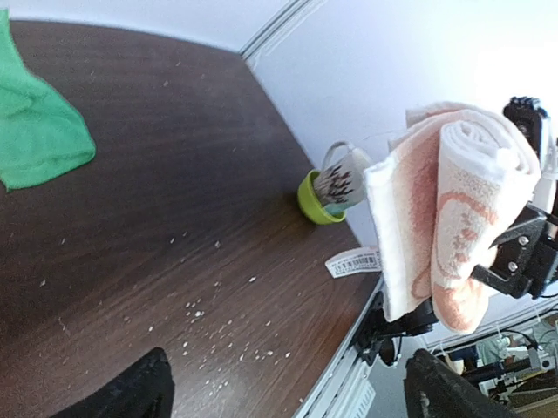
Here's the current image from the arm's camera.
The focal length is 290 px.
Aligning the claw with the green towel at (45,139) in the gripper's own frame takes 269 millimetres left and 66 millimetres up.
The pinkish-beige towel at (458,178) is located 101 millimetres from the end effector's fingertips.
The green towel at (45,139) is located 336 millimetres from the end effector's fingertips.
